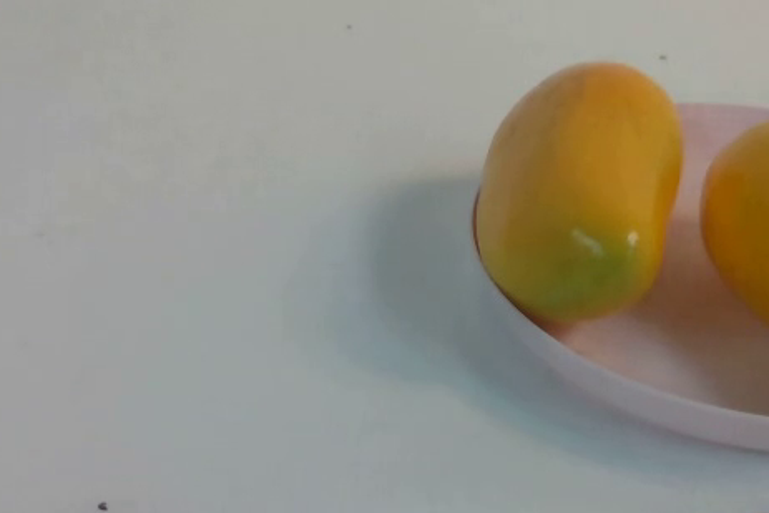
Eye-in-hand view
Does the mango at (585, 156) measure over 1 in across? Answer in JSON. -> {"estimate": true}
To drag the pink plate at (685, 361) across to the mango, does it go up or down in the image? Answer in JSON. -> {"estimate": "up"}
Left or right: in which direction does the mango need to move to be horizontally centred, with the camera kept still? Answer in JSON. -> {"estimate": "left"}
